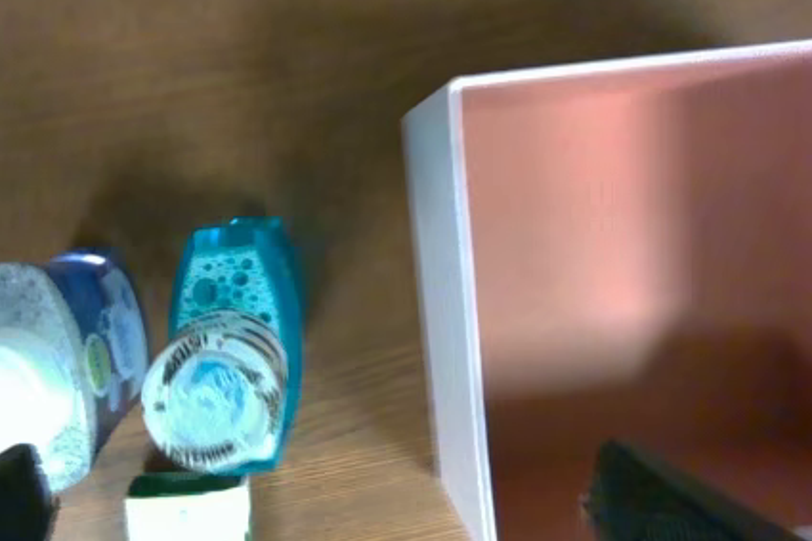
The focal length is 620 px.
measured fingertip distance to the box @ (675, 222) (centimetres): 28.7
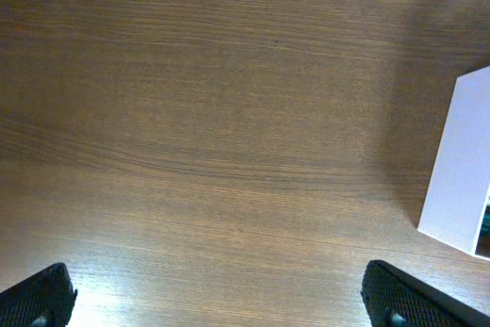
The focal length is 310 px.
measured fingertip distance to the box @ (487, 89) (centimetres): 36.0
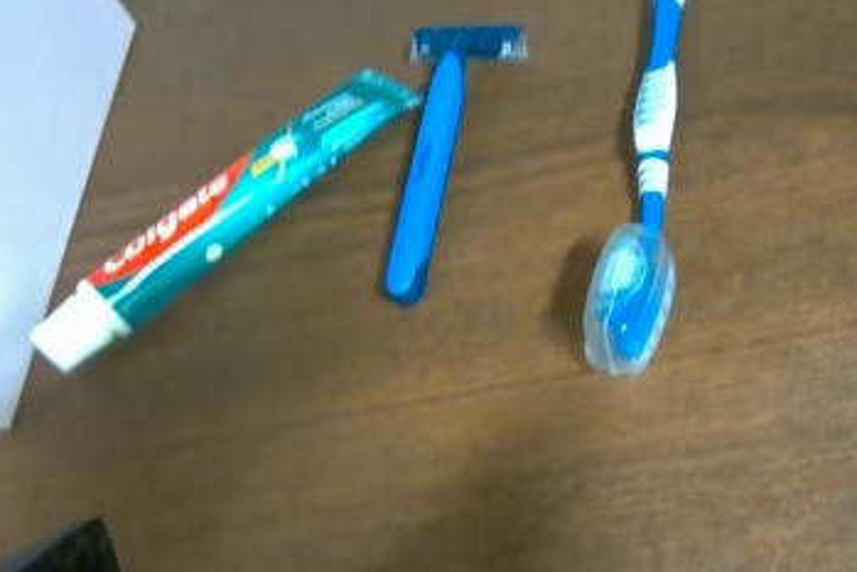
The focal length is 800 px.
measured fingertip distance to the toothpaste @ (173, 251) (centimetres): 18.8
